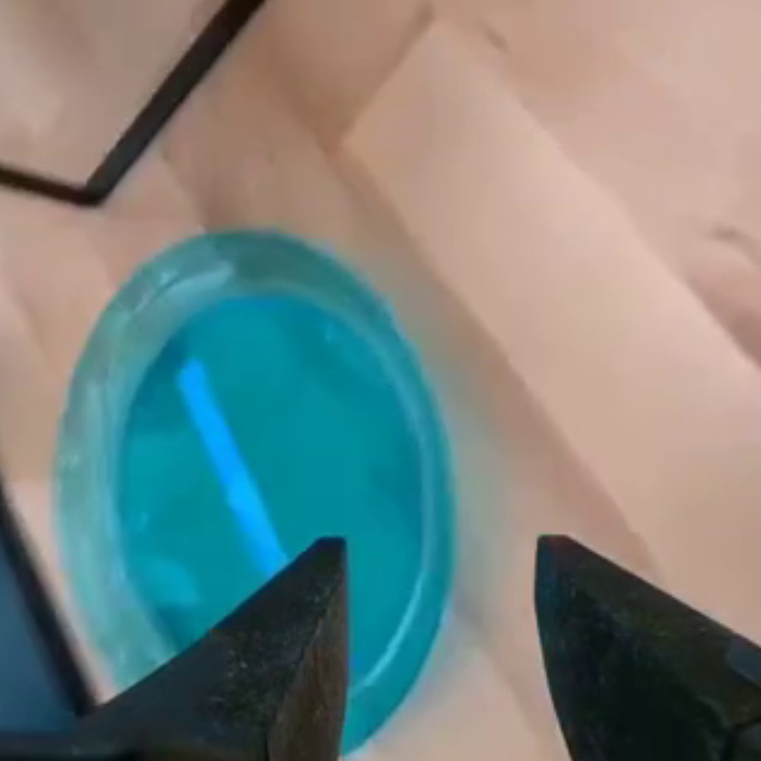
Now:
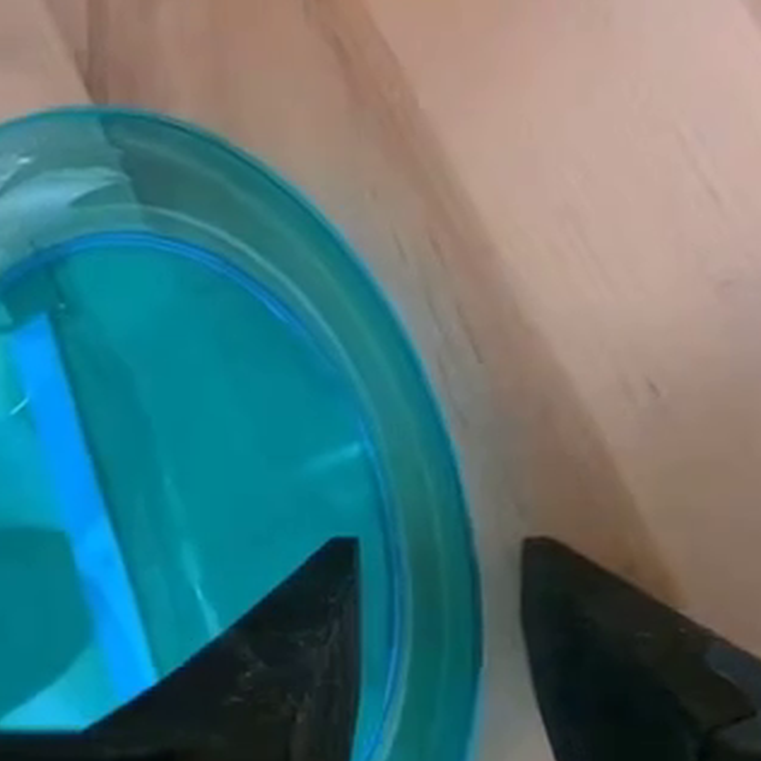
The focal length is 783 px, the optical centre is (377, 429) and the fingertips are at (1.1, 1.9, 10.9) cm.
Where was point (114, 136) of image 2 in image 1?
[222, 250]
